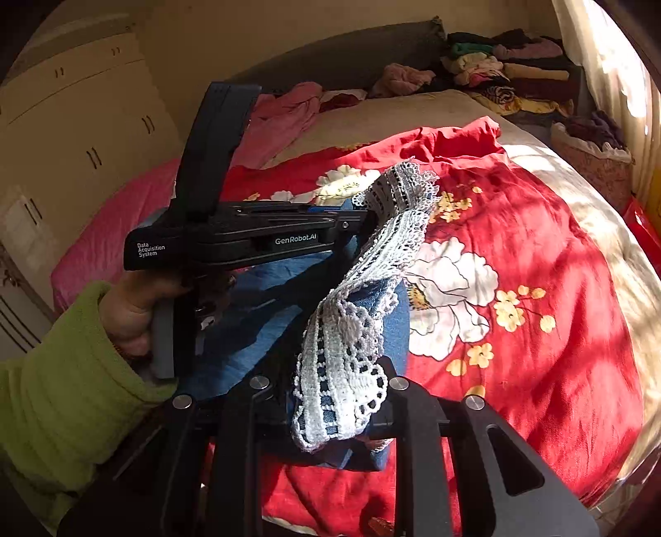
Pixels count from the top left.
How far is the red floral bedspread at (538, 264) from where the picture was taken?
Somewhere near 199 millimeters.
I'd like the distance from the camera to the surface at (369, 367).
Close to 85 millimeters.
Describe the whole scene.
A hand in a green sleeve holds a black gripper device over a bed with a red floral cover. The gripper is around blue fabric and a strip of white lacy material. Behind it are a dark headboard, a pile of folded clothes, pale cabinets and a sunlit curtain.
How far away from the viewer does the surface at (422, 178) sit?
Looks like 162 millimeters.
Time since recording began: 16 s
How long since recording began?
16 seconds
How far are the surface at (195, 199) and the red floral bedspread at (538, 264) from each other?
About 302 millimeters, straight-line.
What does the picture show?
A hand-held black gripper is handling blue and white lacy fabric above a bed with a red floral cover.
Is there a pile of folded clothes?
Yes, there is a pile of folded clothes near the headboard.
